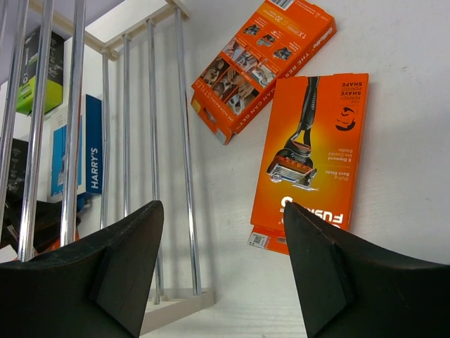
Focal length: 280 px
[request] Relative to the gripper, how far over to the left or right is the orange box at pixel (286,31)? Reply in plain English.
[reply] 79mm right.
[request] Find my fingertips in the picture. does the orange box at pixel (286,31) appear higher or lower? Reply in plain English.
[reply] In the picture, the orange box at pixel (286,31) appears higher than the fingertips.
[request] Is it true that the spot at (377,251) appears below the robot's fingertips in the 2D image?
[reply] Yes.
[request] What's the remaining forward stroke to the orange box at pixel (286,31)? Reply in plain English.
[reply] About 257mm.
